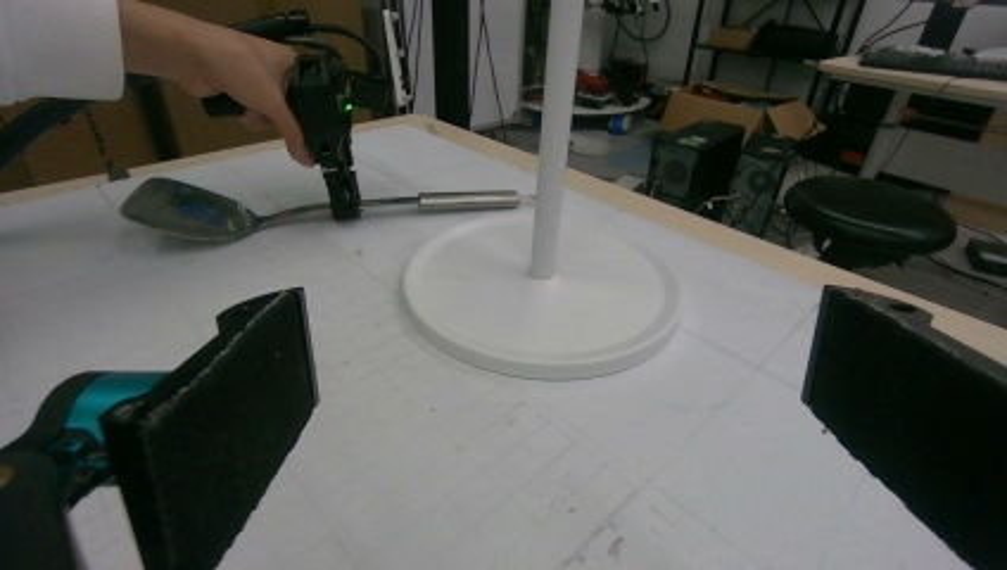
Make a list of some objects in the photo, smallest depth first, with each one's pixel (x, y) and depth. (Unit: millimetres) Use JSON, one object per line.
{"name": "wooden desk", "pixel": [706, 452], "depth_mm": 269}
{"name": "white round stand", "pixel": [611, 305], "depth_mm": 362}
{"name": "metal spatula", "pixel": [176, 207], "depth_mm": 430}
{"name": "black round stool", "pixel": [853, 222], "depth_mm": 1008}
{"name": "wooden desk", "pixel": [903, 89], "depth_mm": 1276}
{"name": "cardboard box", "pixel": [103, 136], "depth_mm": 1428}
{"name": "black computer tower", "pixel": [765, 157], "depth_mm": 1647}
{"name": "black computer tower", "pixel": [692, 167], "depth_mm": 1668}
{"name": "cardboard box", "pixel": [193, 134], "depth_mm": 1712}
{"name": "cardboard box", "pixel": [765, 112], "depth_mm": 2241}
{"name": "cardboard box", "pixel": [723, 36], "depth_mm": 2885}

